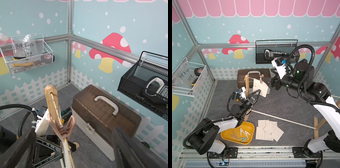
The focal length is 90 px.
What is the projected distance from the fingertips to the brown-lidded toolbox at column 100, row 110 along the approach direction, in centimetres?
Projected onto the approach axis, the distance from the fingertips to the brown-lidded toolbox at column 100, row 110 comes to 29.5 cm.
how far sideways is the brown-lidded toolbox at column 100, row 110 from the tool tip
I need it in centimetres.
The horizontal offset in the image from the tool tip to the brown-lidded toolbox at column 100, row 110 is 13.4 cm to the right.
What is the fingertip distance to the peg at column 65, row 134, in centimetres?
The peg at column 65, row 134 lies roughly 8.7 cm from the fingertips.
